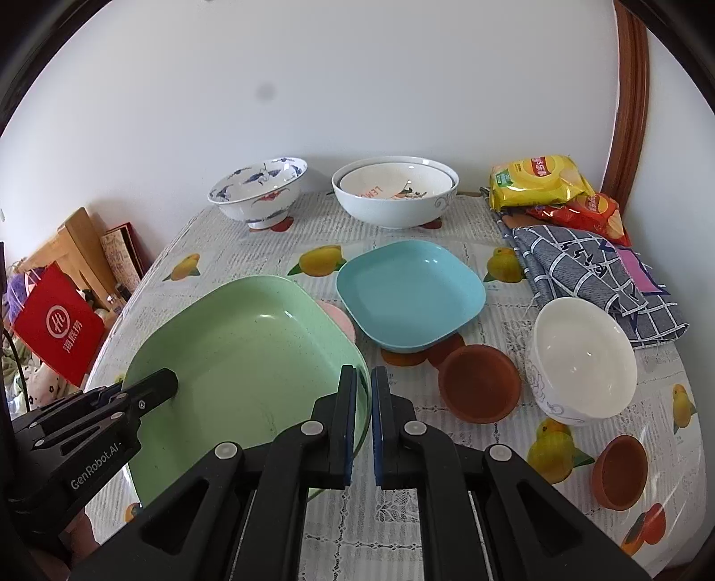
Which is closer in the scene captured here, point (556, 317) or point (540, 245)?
point (556, 317)

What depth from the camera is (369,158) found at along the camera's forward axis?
451 millimetres

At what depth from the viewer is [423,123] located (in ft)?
1.38

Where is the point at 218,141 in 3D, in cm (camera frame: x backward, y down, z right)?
(-44.8, -34.4, -30.6)

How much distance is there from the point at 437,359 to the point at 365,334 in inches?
2.99

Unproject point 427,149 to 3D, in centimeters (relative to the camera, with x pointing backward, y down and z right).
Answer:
(-45.7, -29.6, 12.2)

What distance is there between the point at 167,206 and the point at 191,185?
0.355 ft

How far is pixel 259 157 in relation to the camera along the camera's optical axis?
0.48 metres

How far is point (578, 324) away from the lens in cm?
21.0

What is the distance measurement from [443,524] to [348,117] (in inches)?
21.52

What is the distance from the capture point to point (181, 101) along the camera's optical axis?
367 millimetres

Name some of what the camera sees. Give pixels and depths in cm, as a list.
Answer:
- blue checked cloth (594, 277): 20.9 cm
- light-blue square plastic plate (411, 294): 30.4 cm
- shallow brown dish (481, 384): 21.4 cm
- small white bowl (583, 362): 20.6 cm

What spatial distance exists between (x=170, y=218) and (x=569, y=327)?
834 millimetres

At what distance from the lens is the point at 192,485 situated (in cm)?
4.7

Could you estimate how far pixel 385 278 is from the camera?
1.051 ft

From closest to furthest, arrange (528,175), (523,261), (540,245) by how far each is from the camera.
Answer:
(540,245), (523,261), (528,175)

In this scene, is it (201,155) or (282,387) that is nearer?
(282,387)

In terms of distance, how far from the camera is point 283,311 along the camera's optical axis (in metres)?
0.17
